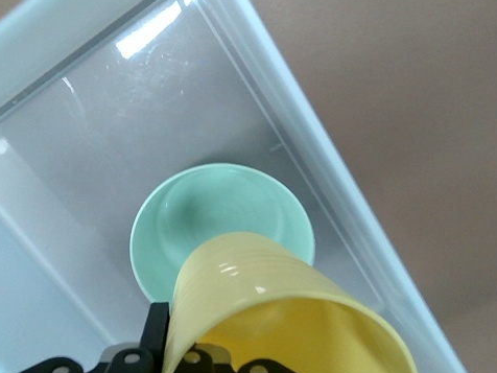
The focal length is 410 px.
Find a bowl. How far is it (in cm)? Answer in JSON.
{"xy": [209, 222], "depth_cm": 30.3}
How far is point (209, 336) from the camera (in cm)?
21.1
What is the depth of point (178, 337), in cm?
13.1
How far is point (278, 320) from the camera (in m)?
0.211
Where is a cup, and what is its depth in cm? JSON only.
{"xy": [288, 326], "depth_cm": 20.6}
